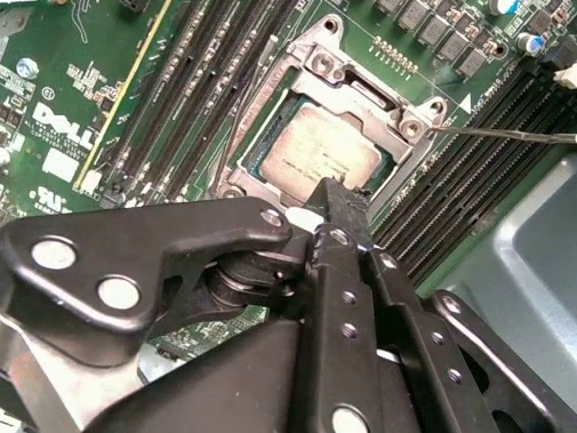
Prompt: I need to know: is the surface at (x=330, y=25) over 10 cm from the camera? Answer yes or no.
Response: yes

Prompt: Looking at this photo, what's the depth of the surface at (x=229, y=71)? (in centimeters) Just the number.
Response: 18.6

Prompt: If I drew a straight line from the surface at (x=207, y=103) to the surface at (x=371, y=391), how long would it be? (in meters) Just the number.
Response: 0.150

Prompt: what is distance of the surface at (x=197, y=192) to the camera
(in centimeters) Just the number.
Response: 21.2

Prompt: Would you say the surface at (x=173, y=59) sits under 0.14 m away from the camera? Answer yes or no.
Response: no

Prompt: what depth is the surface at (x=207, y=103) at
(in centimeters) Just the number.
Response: 19.1

